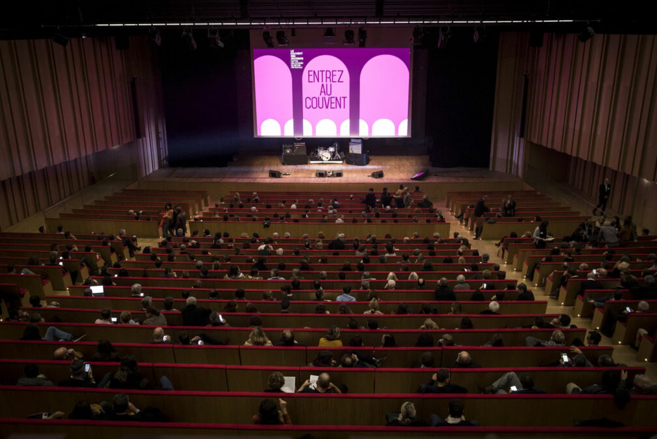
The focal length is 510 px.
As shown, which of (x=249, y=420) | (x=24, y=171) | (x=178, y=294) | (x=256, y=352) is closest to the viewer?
(x=249, y=420)

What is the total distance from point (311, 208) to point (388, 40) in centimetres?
853

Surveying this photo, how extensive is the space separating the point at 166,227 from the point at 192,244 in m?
2.30

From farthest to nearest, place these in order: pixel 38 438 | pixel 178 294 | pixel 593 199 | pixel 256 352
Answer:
pixel 593 199, pixel 178 294, pixel 256 352, pixel 38 438

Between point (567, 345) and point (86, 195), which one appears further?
point (86, 195)

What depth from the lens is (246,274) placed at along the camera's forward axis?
9.54 m

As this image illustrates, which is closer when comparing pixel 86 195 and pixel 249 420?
pixel 249 420

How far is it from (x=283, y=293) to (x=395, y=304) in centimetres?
177

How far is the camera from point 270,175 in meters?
19.7

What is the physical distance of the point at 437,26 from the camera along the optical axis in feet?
47.2

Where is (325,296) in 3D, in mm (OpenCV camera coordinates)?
(-53, 1243, 8237)

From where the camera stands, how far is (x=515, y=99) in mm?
19730

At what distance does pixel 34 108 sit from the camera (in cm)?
1468

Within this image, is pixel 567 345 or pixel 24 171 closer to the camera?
pixel 567 345

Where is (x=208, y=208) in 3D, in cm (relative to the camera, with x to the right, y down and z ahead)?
(-406, -36, 1723)

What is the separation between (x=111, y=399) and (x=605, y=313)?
7.20 meters

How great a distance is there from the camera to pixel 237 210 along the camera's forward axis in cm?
1485

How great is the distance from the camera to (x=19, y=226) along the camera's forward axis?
15.5m

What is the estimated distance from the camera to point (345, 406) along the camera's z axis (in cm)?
502

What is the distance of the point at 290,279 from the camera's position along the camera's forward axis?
895 centimetres

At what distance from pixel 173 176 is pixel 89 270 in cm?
1018

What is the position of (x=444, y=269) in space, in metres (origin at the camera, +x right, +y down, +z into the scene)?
(2.22, 0.96, 9.76)

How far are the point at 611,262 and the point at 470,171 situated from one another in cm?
1102
